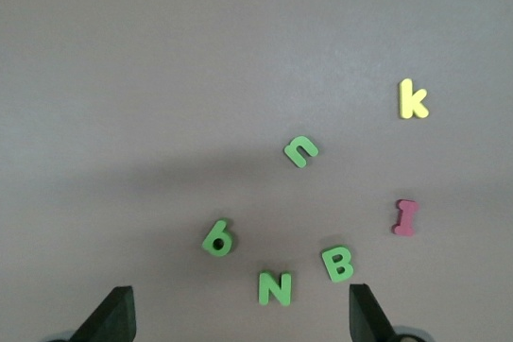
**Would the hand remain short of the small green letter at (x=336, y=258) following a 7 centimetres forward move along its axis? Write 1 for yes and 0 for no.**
1

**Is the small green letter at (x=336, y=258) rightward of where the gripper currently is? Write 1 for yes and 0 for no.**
1

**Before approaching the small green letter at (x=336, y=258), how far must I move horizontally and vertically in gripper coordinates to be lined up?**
7.7 centimetres to the right and 5.2 centimetres down

